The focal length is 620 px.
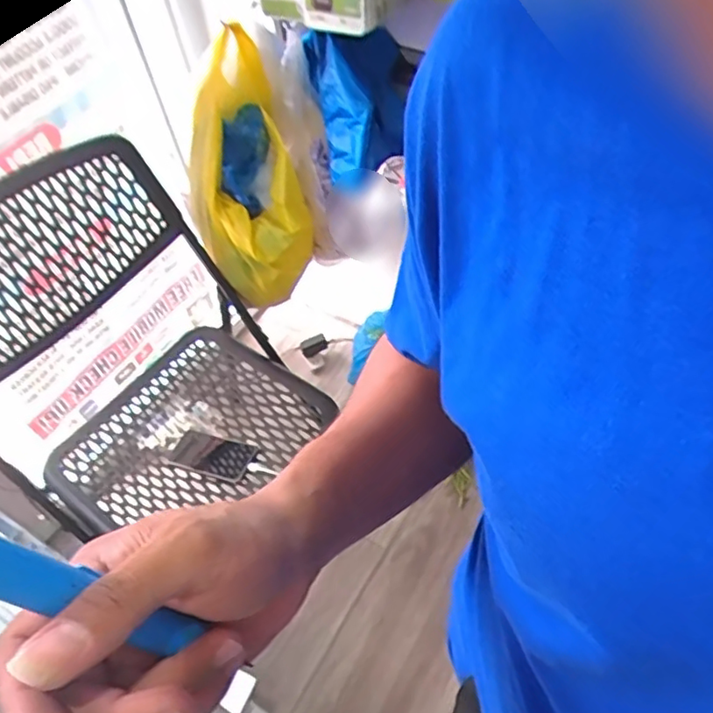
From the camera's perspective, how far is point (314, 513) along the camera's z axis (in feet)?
1.010

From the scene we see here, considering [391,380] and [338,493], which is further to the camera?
[391,380]

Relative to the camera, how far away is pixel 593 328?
201 mm

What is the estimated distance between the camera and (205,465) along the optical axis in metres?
1.418

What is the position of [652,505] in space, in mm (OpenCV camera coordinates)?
(90, 45, 187)

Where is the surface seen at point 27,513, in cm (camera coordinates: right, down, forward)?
(-63.7, 30.5, 119.3)

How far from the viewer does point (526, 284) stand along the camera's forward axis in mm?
224

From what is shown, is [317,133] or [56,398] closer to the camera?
[317,133]

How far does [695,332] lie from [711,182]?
0.040 metres

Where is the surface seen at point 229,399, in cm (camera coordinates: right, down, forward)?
(-25.0, 8.5, 120.7)

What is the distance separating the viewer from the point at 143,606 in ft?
0.708

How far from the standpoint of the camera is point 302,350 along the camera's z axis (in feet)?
5.621

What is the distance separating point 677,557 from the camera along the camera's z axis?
0.186m

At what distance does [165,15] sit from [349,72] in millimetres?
606

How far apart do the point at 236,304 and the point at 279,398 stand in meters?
0.205

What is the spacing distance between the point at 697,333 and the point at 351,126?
2.955 feet

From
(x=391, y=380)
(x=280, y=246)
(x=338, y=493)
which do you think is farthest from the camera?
(x=280, y=246)

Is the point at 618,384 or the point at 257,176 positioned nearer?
the point at 618,384

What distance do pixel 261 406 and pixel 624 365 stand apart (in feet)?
3.328

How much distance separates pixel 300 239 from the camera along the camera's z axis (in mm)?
1097

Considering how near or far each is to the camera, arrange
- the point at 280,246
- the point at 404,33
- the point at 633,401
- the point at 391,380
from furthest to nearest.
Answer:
1. the point at 280,246
2. the point at 404,33
3. the point at 391,380
4. the point at 633,401

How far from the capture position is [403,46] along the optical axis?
3.281ft

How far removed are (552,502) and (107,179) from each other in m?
0.976
